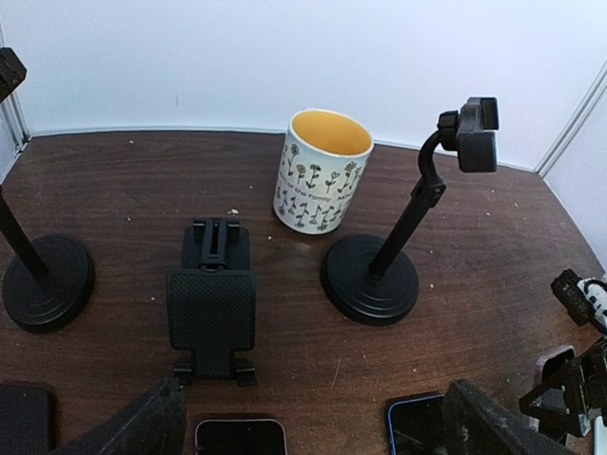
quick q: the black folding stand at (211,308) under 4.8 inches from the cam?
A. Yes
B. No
B.

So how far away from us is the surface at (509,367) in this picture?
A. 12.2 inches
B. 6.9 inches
A.

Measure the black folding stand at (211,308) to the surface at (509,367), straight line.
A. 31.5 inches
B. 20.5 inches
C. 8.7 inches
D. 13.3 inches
D.

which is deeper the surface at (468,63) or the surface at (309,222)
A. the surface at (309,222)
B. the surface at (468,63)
B.

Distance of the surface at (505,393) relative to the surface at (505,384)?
0.5 inches

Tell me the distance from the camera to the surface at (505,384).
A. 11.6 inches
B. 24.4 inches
A.

